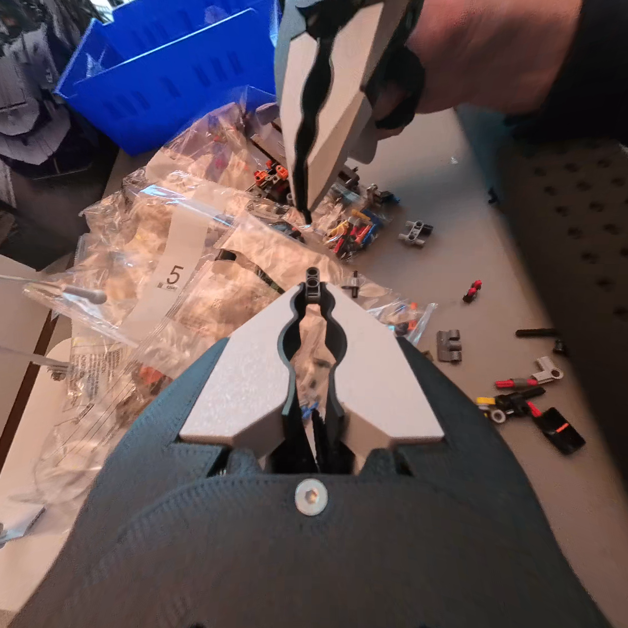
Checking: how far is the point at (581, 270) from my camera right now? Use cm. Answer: Roughly 18.2 cm.
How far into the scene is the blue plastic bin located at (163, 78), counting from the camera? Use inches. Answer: Roughly 13.2 in.
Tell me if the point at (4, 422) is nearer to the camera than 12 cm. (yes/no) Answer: No.
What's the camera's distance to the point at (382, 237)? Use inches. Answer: Roughly 10.2 in.
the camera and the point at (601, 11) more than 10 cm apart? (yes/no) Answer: Yes.
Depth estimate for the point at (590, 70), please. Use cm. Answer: Roughly 18.2 cm.
